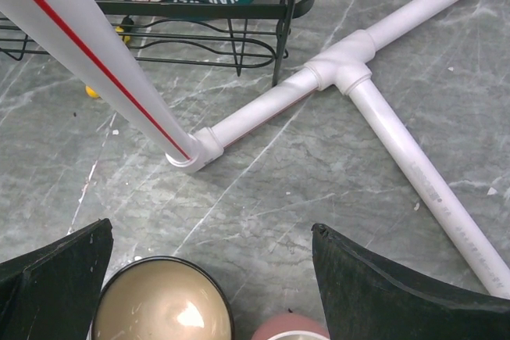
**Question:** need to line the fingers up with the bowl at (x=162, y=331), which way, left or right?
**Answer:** I'd say left.

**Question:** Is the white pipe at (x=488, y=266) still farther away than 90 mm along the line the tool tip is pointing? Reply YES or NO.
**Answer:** NO

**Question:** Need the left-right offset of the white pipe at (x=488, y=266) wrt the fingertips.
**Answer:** I'd say 247 mm right.

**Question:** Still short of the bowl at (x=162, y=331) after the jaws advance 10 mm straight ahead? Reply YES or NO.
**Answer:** YES

